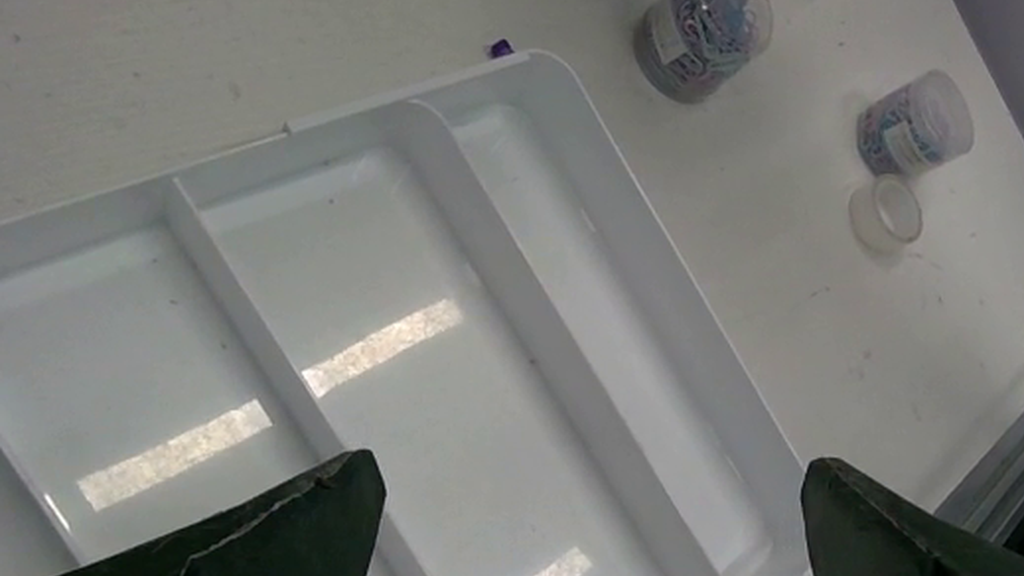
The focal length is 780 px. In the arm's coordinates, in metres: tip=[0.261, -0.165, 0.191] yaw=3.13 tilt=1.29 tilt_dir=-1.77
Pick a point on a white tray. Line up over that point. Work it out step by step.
White tray: pixel (440, 281)
Where the gripper would land: (350, 564)
Offset right in the picture ≈ 0.023 m
Offset up in the picture ≈ 0.120 m
Picture right, in the arm's axes = (cos(yaw), sin(yaw)) = (cos(3.13), sin(3.13)) = (-1.000, 0.012)
Picture up, in the arm's axes = (-sin(yaw), cos(yaw)) = (-0.012, -1.000)
Move = offset right · picture right + offset up · picture up = 0.023 · (-1.000, 0.012) + 0.120 · (-0.012, -1.000) = (-0.024, -0.120) m
Goal = tip + move = (0.261, -0.165) + (-0.024, -0.120) = (0.237, -0.285) m
Length of the move = √((-0.024)² + (-0.120)²) = 0.122 m
Lined up already (within 0.02 m)? 0.122 ≥ 0.02, so no
